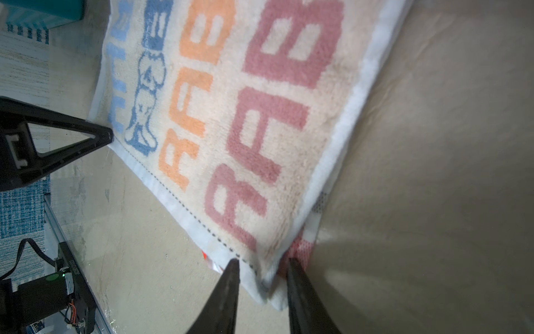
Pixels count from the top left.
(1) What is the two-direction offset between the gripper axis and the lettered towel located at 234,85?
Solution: 14 mm to the left / 78 mm up
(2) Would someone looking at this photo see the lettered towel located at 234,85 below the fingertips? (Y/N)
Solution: N
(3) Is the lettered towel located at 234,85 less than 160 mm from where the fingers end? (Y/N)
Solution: Y
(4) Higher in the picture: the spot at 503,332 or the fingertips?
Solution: the fingertips
